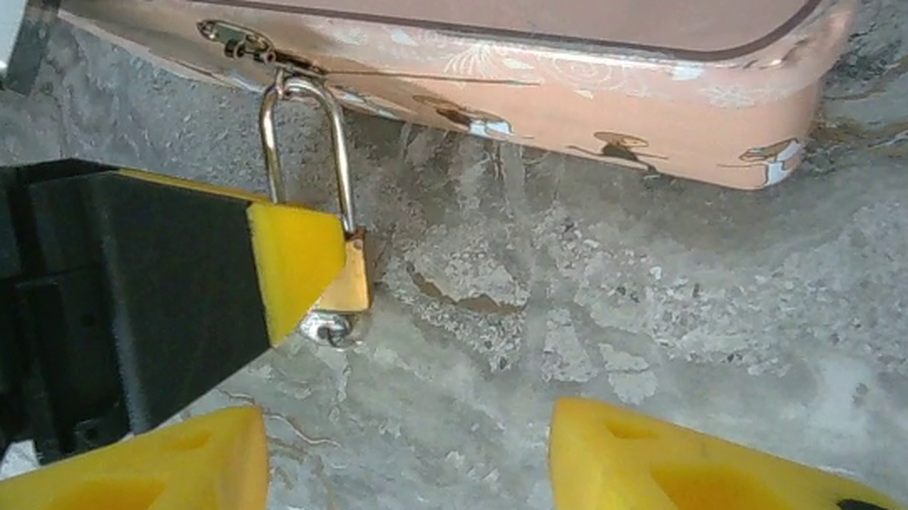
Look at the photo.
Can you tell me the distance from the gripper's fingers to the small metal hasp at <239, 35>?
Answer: 10.3 cm
